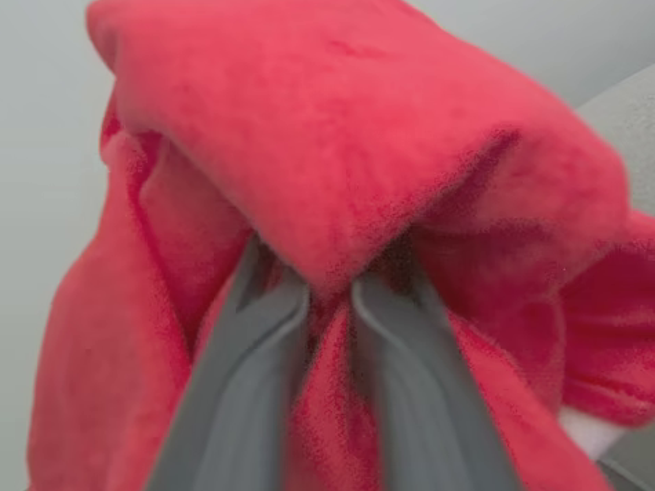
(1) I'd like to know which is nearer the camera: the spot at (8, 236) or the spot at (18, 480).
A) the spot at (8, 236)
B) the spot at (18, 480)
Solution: A
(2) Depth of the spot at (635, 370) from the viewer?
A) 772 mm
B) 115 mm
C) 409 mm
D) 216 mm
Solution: B
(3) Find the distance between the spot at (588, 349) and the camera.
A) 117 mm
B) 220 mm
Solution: A
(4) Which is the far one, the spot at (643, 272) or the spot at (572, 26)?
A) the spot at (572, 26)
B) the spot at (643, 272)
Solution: A
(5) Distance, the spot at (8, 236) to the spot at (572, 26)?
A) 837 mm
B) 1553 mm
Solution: A
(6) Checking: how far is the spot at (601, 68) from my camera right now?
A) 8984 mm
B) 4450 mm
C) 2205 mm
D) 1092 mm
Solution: D
